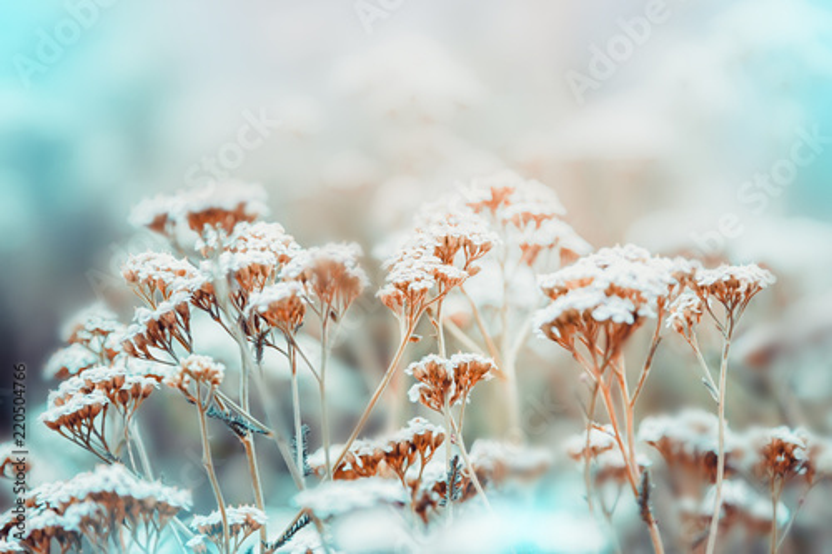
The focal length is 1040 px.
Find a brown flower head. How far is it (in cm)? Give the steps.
Location: (328, 277)
Opposite edges: (290, 262), (363, 288)
Size in the image = sqrt((363 - 290)**2 + (288 - 262)**2) = 77 px
Physical size ~ 3.0 cm
Depth = focal length * physical size / size in the image = 1040 * 3.0 / 77 = 40.5 cm
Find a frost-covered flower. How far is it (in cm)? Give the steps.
Location: (604, 296)
Opposite edges: (536, 323), (671, 268)
Size in the image = sqrt((671 - 536)**2 + (323 - 268)**2) = 146 px
Physical size ~ 5.1 cm
Depth = focal length * physical size / size in the image = 1040 * 5.1 / 146 = 36.3 cm
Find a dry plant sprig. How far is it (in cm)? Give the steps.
Location: (516, 255)
Opposite edges: (510, 431), (523, 178)
Size in the image = sqrt((523 - 510)**2 + (431 - 178)**2) = 253 px
Physical size ~ 11.4 cm
Depth = focal length * physical size / size in the image = 1040 * 11.4 / 253 = 46.9 cm
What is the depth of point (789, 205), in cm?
55.7
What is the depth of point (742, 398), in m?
0.544
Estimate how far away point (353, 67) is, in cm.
54.0
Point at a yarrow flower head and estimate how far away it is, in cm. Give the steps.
Location: (99, 509)
Opposite edges: (29, 521), (190, 496)
Size in the image = sqrt((190 - 29)**2 + (521 - 496)**2) = 163 px
Physical size ~ 6.0 cm
Depth = focal length * physical size / size in the image = 1040 * 6.0 / 163 = 38.3 cm
